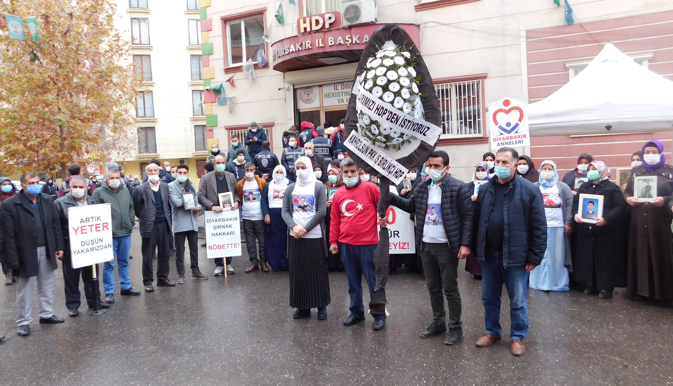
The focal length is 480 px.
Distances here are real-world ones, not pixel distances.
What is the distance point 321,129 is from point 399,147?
6955mm

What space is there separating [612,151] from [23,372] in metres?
12.7

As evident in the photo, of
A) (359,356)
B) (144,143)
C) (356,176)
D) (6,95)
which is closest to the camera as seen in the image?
(359,356)

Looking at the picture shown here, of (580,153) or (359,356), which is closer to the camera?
(359,356)

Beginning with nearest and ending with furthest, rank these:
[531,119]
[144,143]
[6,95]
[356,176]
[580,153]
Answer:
[356,176], [531,119], [580,153], [6,95], [144,143]

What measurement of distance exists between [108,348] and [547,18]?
40.4 ft

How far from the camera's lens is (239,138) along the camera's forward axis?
1603cm

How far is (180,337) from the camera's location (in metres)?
6.01

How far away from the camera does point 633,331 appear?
5.55m

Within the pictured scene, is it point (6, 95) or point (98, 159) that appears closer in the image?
point (6, 95)

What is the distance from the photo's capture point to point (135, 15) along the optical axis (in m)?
41.8

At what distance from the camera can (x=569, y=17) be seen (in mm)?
12117

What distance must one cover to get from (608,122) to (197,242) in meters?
7.52

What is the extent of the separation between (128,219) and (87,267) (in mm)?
1030

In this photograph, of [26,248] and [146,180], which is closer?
[26,248]

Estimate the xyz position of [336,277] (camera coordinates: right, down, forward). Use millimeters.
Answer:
(0, 1524, 8695)

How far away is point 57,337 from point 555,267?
7.07 metres

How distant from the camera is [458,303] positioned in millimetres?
5445

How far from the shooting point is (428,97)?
5336 millimetres

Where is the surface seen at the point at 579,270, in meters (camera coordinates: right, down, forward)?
(3.63, 1.15, 7.23)

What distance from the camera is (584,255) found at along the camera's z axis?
718 centimetres

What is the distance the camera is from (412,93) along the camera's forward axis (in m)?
5.27

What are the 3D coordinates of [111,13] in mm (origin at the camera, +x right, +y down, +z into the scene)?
(-8431, -6718, 18109)
